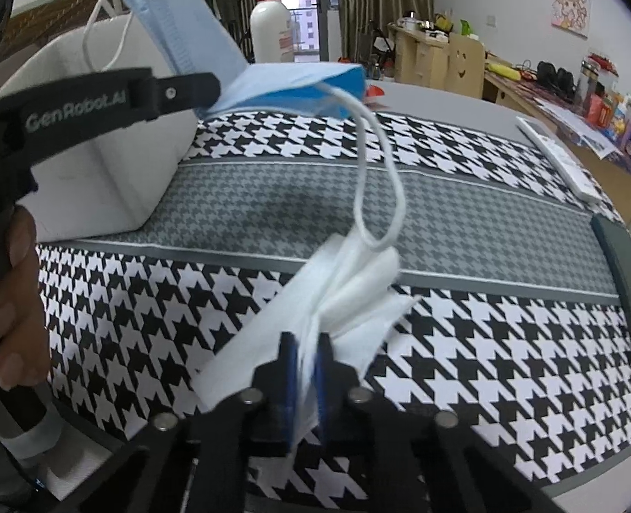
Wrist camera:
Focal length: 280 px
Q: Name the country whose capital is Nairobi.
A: Kenya
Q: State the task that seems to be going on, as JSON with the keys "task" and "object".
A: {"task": "picking up or moving an item with a hand-held gripper", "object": "face mask"}
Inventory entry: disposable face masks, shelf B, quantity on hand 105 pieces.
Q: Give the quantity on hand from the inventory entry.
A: 105 pieces
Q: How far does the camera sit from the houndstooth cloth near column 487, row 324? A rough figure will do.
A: 13 centimetres
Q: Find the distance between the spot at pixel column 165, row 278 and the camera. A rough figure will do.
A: 16 centimetres
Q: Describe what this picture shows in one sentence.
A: A hand-held gripper with black jaws holds a folded white face mask by a table covered with a black-and-white houndstooth cloth, with a white container and a blue mask nearby.
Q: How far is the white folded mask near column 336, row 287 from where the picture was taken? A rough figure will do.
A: 14 centimetres
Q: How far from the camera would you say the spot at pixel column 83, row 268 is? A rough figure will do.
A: 17 centimetres
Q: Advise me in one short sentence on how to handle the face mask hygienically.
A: Hold it by the ear loops and avoid touching the part that covers the face.
